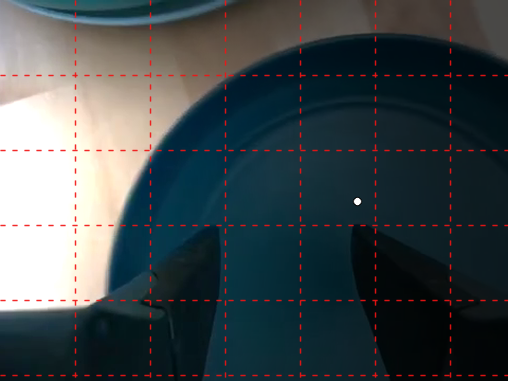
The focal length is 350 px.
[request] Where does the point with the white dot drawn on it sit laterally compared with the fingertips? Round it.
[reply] right by 3 centimeters
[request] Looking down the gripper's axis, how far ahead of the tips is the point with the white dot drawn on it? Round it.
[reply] ~4 centimeters
